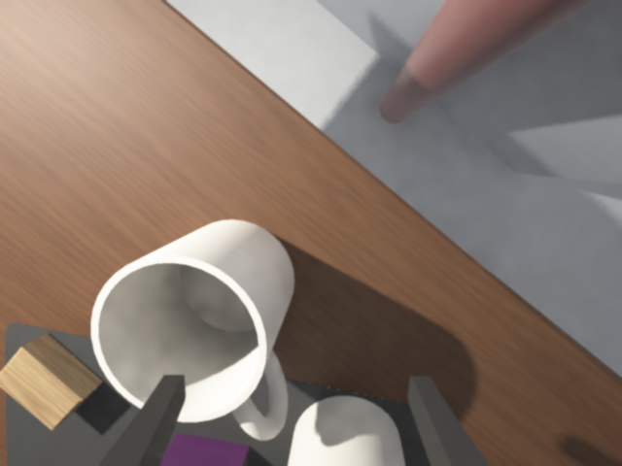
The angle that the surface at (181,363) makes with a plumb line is 0 degrees.
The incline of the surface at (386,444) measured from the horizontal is 90 degrees.
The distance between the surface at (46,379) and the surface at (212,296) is 12 centimetres.
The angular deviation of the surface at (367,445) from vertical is 0 degrees.
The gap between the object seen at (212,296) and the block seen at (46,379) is 9 centimetres.
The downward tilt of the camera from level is 77 degrees.
